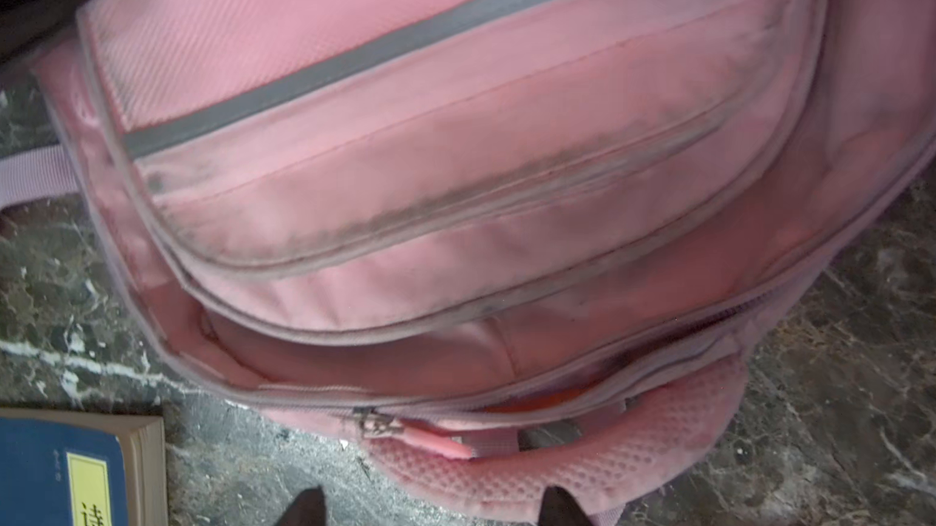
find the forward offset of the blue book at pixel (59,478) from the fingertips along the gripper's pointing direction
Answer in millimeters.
About 89 mm.
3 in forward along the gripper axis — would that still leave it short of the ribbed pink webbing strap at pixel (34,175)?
Yes.
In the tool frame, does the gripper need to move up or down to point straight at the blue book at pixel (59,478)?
Down.
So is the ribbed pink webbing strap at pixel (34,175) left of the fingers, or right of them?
Left.
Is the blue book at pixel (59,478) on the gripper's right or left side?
Left.
